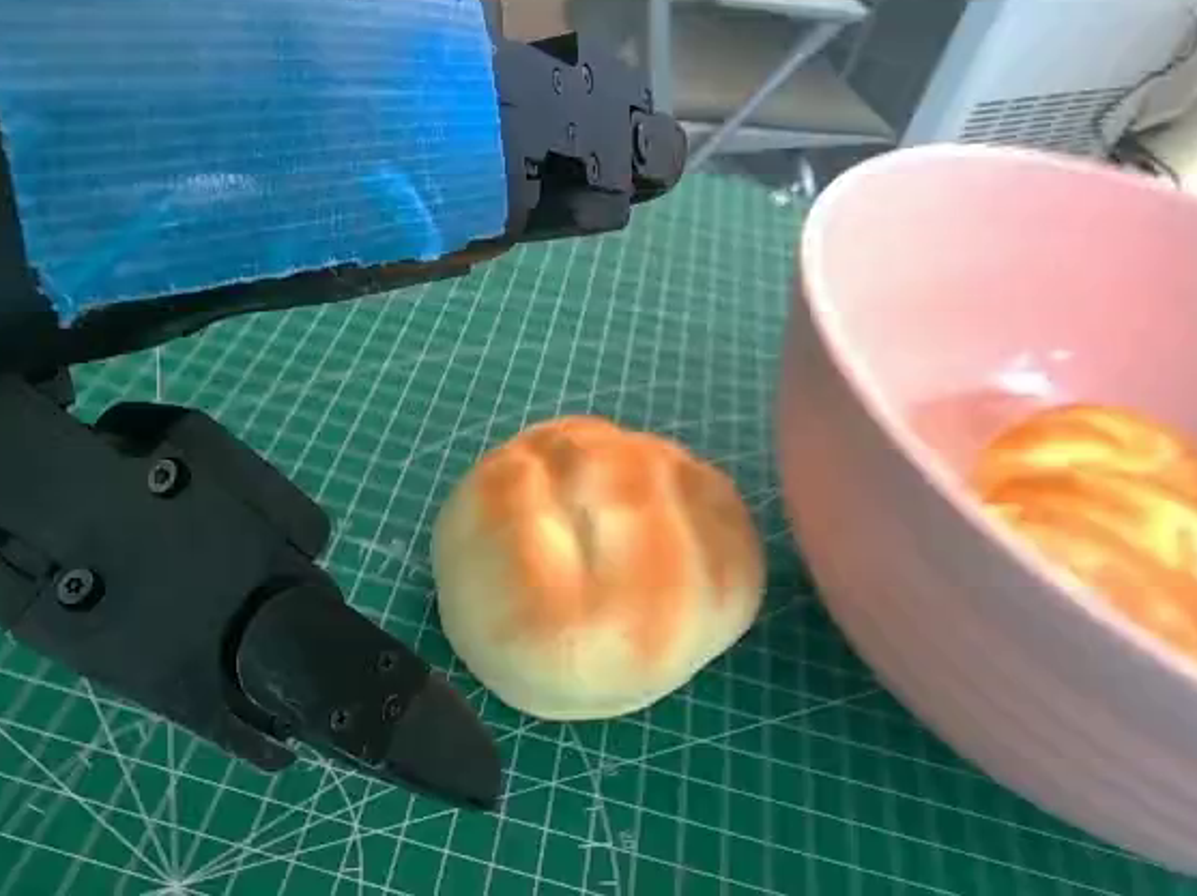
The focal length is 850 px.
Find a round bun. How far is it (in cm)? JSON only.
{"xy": [598, 561], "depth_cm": 17.6}
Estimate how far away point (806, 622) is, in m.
0.225
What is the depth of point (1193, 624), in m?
0.170
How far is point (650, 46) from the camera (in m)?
1.083
